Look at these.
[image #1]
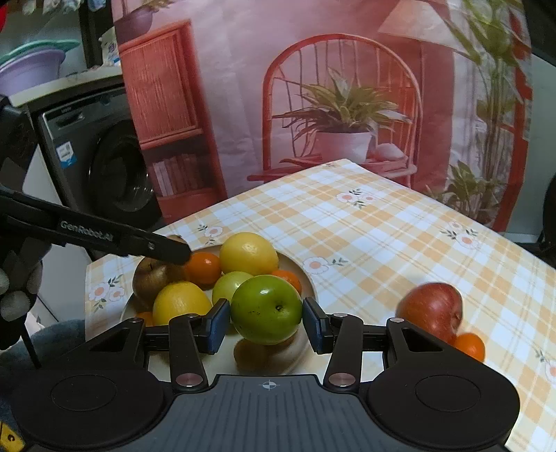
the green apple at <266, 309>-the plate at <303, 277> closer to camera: the green apple
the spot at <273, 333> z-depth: 5.1 in
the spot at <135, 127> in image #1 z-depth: 22.0 in
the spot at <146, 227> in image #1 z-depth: 41.3 in
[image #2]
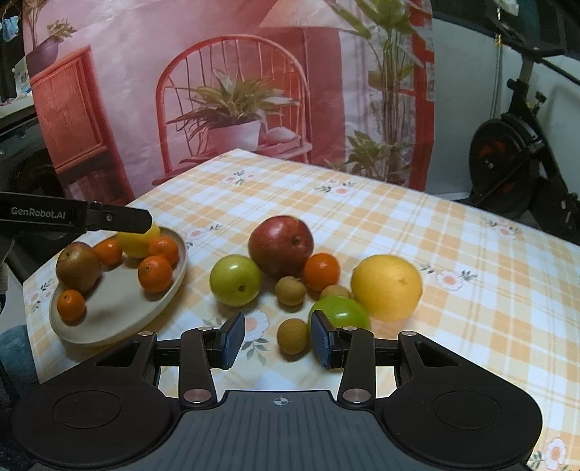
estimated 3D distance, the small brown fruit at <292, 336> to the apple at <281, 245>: 3.3 in
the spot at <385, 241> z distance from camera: 11.9 in
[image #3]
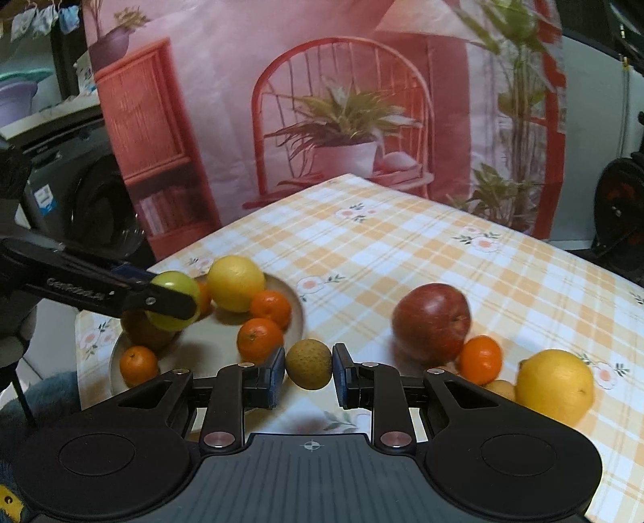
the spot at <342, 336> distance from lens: 10.3 in
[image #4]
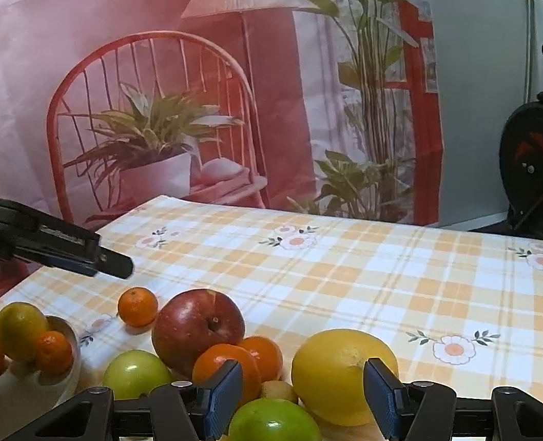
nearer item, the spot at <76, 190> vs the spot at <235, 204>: the spot at <76, 190>
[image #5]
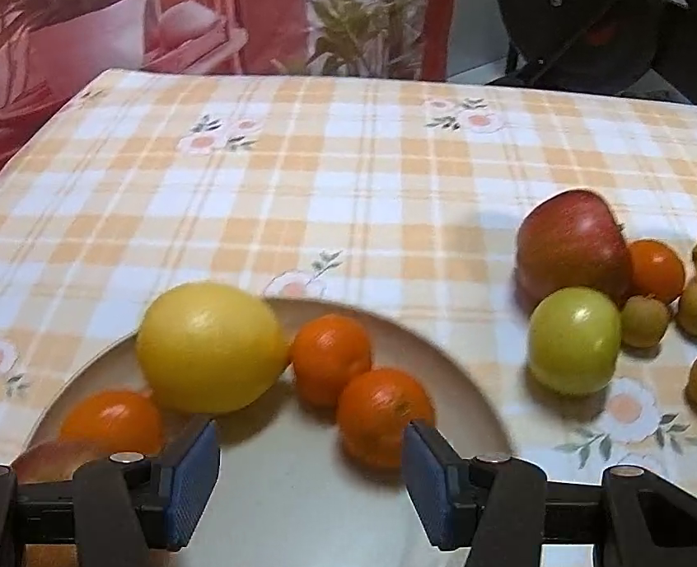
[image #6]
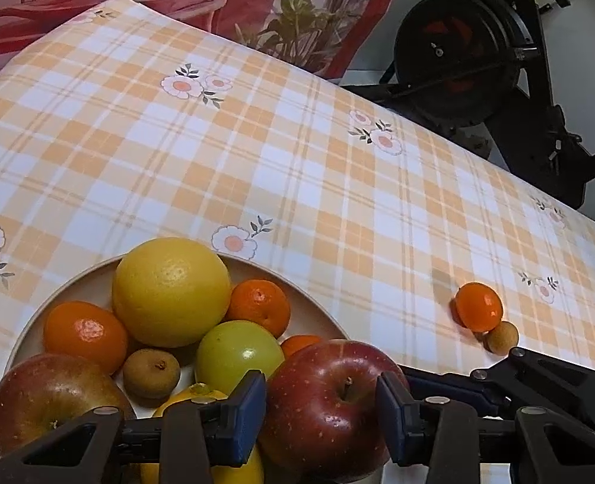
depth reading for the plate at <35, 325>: 7.2 in
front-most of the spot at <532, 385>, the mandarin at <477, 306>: the spot at <532, 385>
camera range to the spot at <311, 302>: 10.0 in
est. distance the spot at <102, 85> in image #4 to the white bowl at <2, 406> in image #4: 21.8 in
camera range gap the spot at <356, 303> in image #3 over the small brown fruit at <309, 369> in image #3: 6.4 in
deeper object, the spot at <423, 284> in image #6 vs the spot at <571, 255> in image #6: the spot at <571, 255> in image #6
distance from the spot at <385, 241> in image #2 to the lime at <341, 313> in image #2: 6.2 in
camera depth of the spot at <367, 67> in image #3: 19.9 in
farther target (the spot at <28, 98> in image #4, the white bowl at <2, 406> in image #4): the spot at <28, 98> in image #4
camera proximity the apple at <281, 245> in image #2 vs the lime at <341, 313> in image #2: the lime
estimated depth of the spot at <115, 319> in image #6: 7.9 in
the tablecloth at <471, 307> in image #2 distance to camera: 8.2 in
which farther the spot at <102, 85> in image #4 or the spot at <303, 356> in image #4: the spot at <102, 85> in image #4
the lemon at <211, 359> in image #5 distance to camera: 9.2 in
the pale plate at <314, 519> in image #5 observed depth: 8.9 in
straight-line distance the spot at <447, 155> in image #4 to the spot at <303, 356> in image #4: 51.2 in
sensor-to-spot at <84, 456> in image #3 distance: 1.6 in
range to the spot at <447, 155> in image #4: 50.9 in
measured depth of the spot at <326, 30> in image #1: 16.5 in
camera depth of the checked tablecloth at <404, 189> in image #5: 15.4 in
